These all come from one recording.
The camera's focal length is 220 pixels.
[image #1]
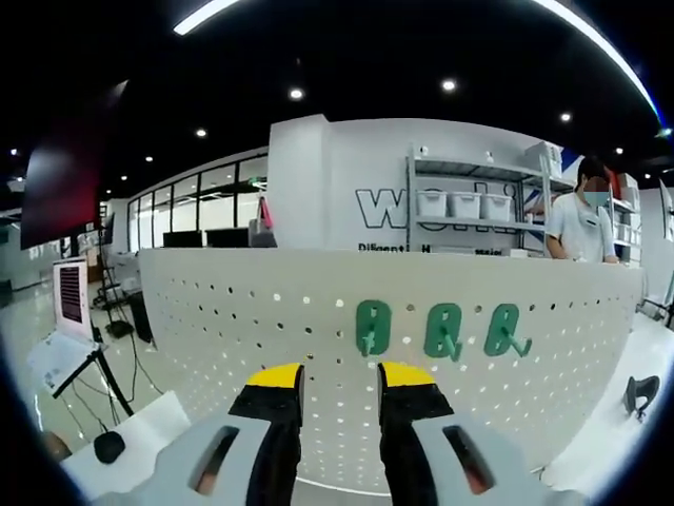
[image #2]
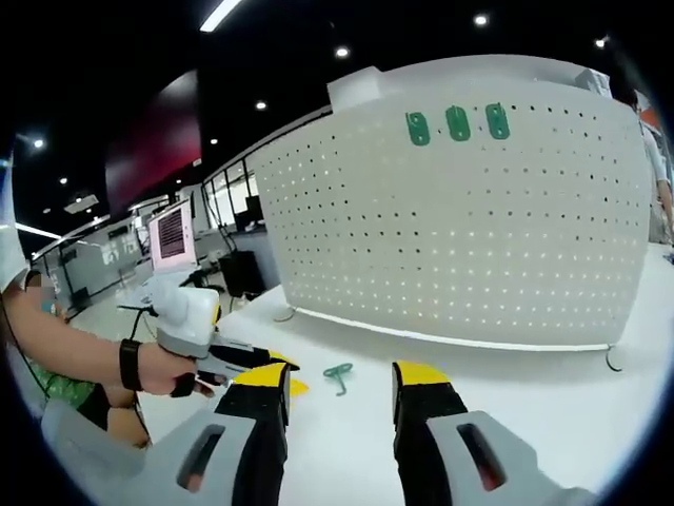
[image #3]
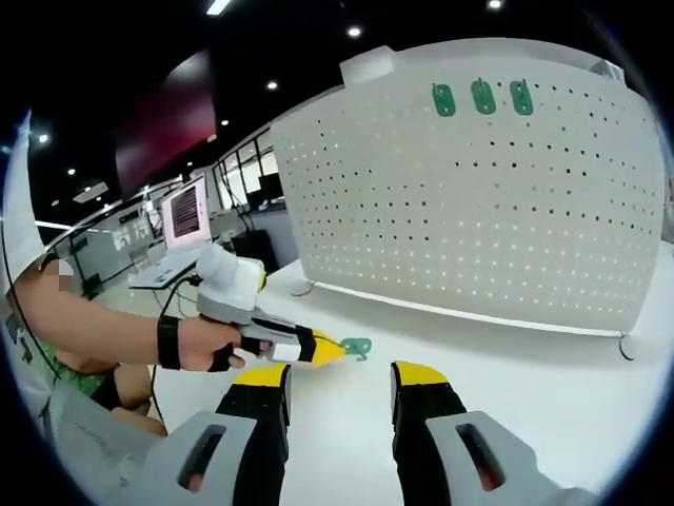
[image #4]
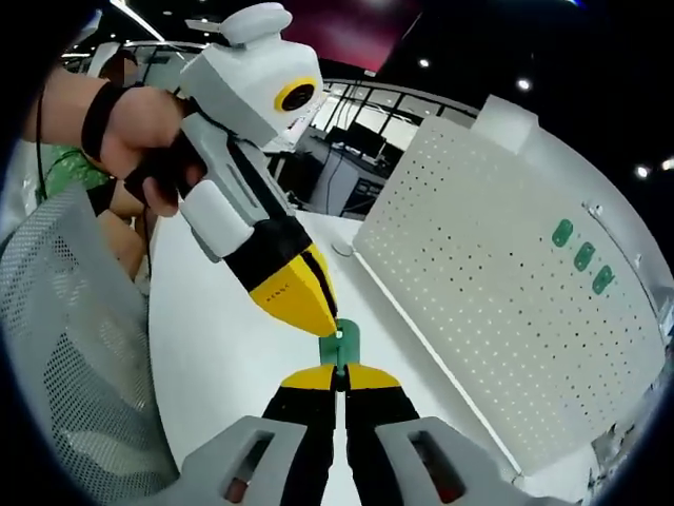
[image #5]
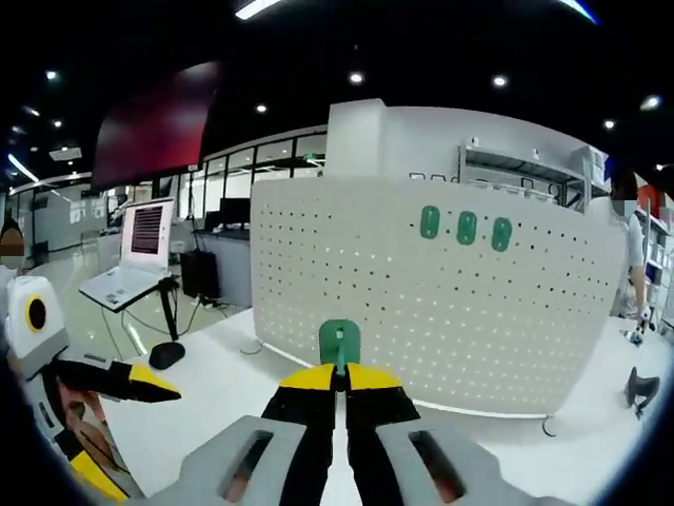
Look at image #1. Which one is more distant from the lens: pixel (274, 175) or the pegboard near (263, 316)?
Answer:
pixel (274, 175)
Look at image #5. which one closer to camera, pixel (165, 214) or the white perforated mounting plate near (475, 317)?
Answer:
the white perforated mounting plate near (475, 317)
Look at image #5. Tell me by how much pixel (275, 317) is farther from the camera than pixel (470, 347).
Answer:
17.0 cm
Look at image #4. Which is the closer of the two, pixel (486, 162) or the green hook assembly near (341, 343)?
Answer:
the green hook assembly near (341, 343)
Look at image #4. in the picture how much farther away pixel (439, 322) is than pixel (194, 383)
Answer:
20.0 cm
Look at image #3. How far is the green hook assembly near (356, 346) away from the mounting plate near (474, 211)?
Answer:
23.7 cm
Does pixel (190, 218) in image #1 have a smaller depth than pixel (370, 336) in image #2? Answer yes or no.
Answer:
no
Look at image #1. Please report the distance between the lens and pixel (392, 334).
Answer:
15.5 cm
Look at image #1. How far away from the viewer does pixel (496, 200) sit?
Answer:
162.7 cm
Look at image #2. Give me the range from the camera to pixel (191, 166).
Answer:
47.5 cm
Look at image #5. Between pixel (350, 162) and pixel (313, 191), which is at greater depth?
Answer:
pixel (350, 162)
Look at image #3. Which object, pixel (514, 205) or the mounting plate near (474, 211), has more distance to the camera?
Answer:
the mounting plate near (474, 211)
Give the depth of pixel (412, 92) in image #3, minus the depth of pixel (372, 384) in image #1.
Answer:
5.2 cm
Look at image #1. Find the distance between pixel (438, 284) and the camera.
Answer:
14.1 cm
